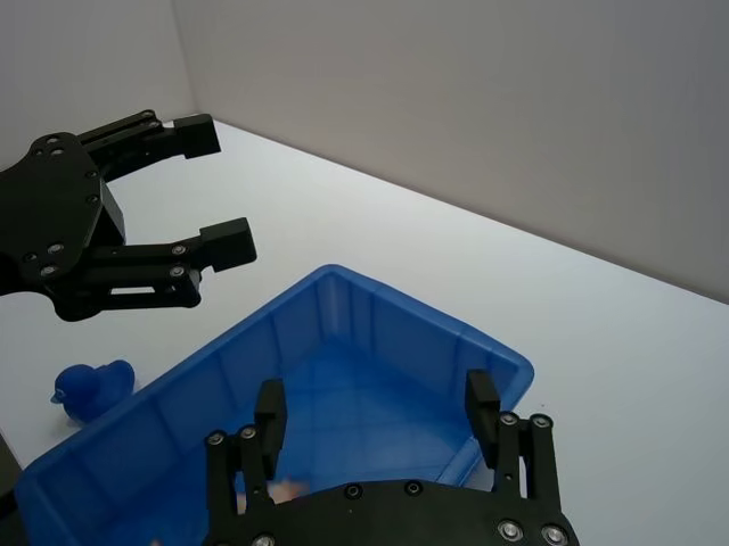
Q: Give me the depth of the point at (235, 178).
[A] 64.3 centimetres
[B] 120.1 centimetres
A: [A] 64.3 centimetres
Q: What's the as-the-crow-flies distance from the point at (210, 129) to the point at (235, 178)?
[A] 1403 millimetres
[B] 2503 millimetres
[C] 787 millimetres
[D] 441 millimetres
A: [D] 441 millimetres
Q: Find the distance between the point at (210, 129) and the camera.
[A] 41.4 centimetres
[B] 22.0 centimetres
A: [B] 22.0 centimetres
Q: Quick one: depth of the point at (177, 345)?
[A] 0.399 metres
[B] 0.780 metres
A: [A] 0.399 metres
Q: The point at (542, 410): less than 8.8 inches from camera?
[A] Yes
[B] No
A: [B] No
